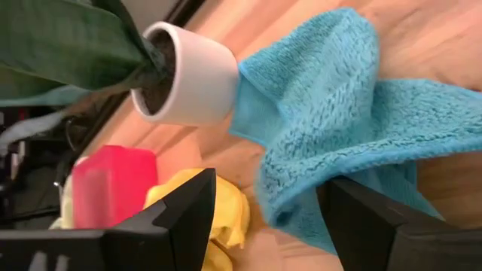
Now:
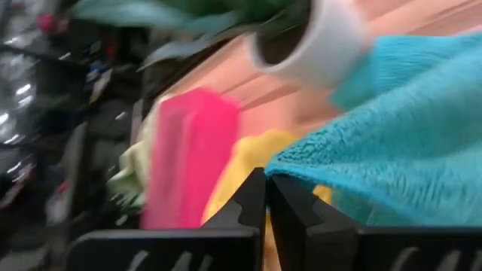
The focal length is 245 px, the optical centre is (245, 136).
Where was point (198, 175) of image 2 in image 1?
hidden
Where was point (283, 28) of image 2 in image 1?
[153, 80]
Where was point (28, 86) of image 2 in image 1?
out of view
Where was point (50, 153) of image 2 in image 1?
out of view
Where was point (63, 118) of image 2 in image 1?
out of view
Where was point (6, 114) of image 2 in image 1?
out of view
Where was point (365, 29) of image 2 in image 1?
[234, 63]
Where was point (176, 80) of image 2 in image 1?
[90, 141]
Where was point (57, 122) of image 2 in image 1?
out of view
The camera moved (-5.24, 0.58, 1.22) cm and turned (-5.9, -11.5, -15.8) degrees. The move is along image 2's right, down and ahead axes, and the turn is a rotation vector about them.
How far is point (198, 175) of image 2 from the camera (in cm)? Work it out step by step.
Same point in image 1: hidden, so can't triangulate
Depth ≈ 44.2 cm
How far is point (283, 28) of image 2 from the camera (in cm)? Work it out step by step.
Same point in image 1: (153, 80)
Lens distortion: small
With the camera's turn undone = (153, 80) rotated by (5.9, 11.5, 15.8) degrees = (225, 40)
Shift in x = 225 − 283 = -58 px
Pixels from centre = 225 − 245 = -20 px
Depth = (focal length × move right − pixels from centre × move ahead) ÷ shift = (245 × (-5.24) − (-20) × 1.22) ÷ (-58) = (-1283.8 − (-24.4)) ÷ (-58) = -1259.4 ÷ (-58) = 21.7 cm
